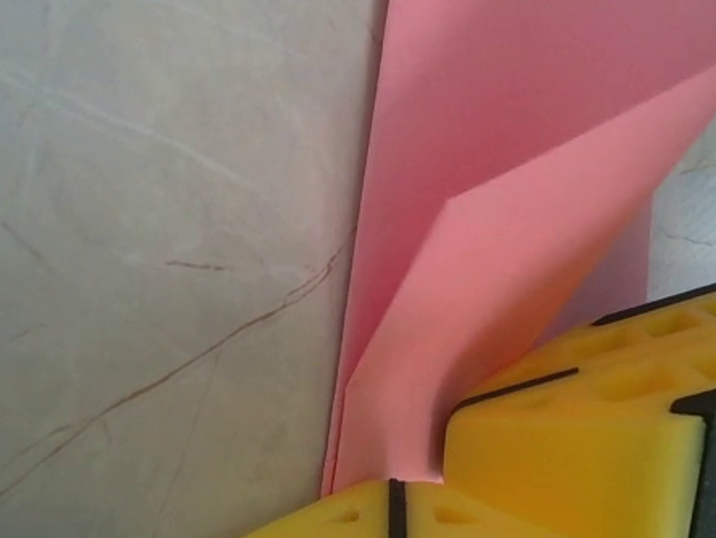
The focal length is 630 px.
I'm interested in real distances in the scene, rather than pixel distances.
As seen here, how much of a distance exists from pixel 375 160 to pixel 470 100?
2.0 centimetres

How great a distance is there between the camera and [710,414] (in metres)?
0.07

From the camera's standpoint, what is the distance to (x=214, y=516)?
0.07 meters

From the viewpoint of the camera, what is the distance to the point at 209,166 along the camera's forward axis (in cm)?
6.8

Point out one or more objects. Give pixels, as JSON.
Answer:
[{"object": "sheet", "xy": [563, 82]}]

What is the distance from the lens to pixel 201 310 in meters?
0.07

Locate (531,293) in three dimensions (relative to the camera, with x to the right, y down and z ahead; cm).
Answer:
(3.0, 0.4, 10.5)

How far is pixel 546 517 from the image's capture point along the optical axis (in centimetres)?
8.4

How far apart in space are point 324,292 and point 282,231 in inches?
0.42

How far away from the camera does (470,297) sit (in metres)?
0.10

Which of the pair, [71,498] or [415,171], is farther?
[415,171]

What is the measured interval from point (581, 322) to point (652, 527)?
0.215 feet

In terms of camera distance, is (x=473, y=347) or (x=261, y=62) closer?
(x=261, y=62)

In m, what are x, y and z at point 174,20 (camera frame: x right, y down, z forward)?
(-0.018, -0.024, 0.063)

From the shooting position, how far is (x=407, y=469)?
0.10 m

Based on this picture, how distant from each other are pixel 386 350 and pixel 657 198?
0.10 metres

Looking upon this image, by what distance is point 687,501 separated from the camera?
0.07m
